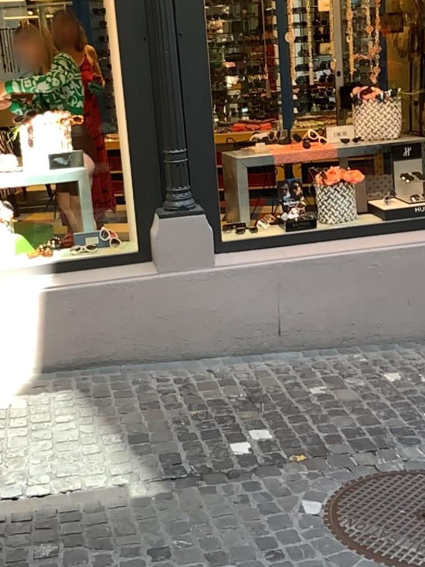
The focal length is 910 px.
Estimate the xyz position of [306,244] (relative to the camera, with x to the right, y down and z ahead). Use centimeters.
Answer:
(51, -21, 494)

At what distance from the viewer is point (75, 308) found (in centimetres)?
471

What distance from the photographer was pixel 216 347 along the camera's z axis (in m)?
4.93

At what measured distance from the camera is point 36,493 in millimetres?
3567

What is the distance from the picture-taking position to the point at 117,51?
14.9 ft

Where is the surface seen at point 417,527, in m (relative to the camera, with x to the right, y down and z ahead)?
(0.70, 0.83, 3.19)

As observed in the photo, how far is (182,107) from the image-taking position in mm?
4684

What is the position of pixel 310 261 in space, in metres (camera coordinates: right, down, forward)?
(0.52, -0.12, 4.86)

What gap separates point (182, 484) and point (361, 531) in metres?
0.76

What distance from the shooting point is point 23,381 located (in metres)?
4.66

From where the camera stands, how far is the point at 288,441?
3.94 m

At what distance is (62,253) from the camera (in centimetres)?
489

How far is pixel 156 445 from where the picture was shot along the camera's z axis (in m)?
3.94
